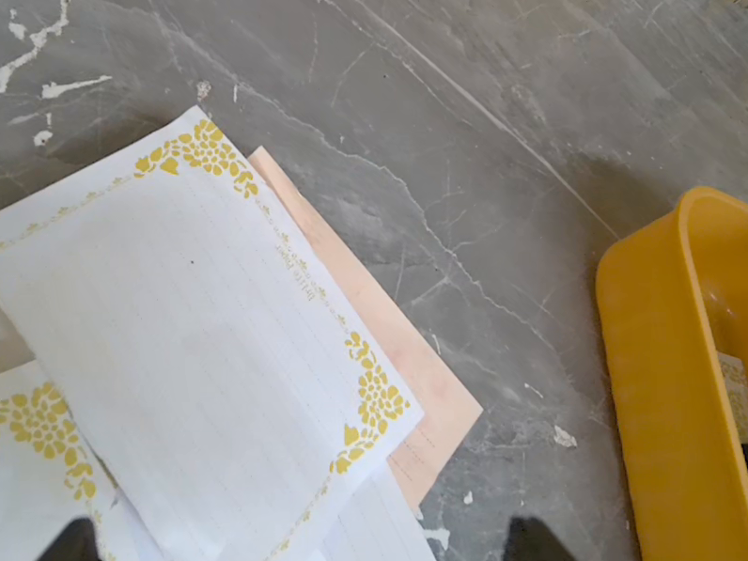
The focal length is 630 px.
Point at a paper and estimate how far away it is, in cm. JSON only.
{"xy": [243, 404], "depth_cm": 21.7}
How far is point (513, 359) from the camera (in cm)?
31.0
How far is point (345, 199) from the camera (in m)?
0.298
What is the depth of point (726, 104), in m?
0.566
